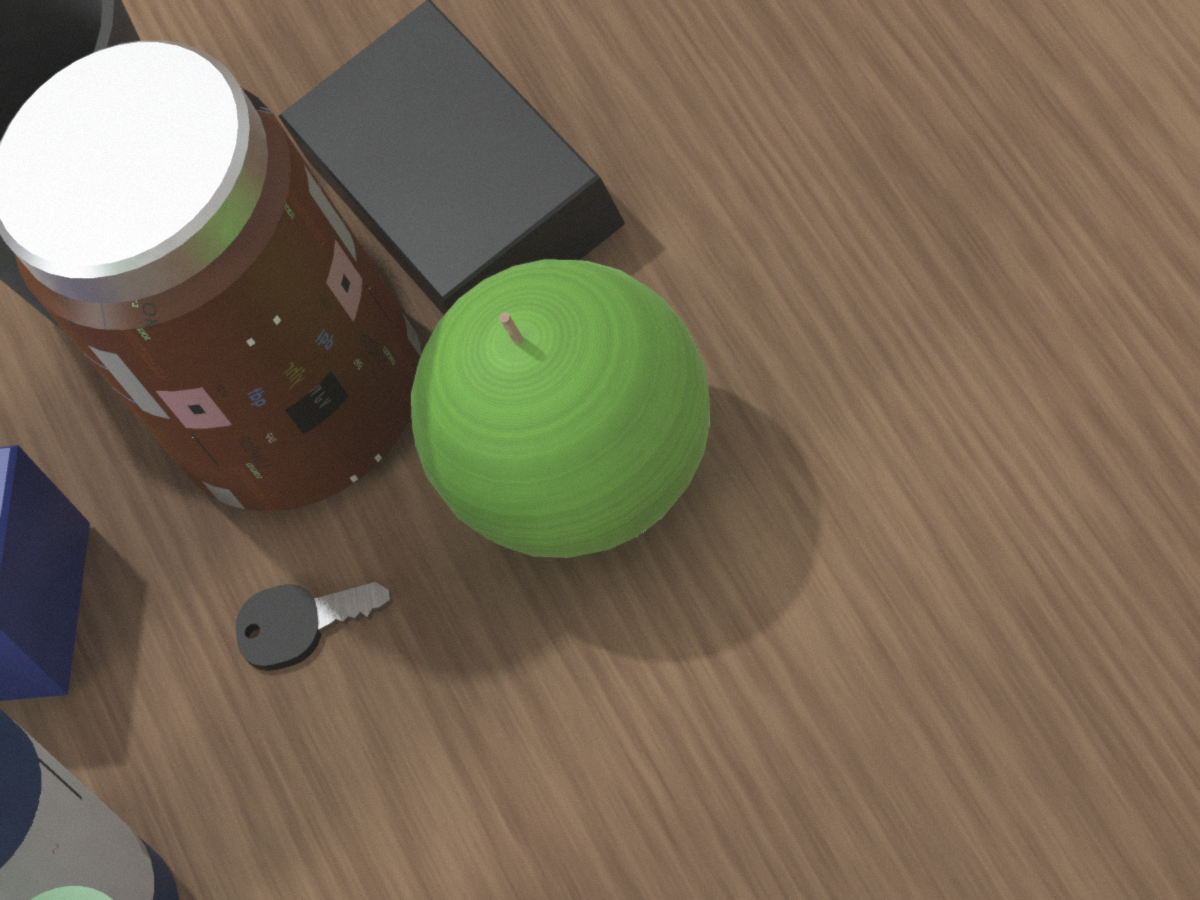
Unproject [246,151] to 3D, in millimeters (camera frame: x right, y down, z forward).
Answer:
(-78, -66, 730)

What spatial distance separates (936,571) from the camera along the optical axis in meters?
0.761

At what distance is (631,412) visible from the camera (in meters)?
0.742

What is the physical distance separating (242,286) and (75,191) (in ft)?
0.139

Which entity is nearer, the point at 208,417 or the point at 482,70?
the point at 208,417

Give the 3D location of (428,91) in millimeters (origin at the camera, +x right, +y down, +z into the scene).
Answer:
(-43, -91, 840)

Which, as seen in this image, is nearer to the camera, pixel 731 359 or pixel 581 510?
pixel 581 510

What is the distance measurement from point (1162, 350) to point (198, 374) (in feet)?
0.730

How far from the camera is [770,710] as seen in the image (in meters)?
0.756

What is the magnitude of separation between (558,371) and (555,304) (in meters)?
0.018

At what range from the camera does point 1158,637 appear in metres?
0.737

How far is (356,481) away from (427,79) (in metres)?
0.107

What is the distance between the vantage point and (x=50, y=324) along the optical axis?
870 mm

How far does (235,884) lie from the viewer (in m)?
0.775

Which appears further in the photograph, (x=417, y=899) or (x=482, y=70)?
(x=482, y=70)

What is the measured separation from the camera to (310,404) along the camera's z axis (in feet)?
2.563

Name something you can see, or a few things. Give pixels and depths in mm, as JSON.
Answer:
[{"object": "key", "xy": [299, 621], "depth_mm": 801}]

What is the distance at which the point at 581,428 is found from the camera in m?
0.739
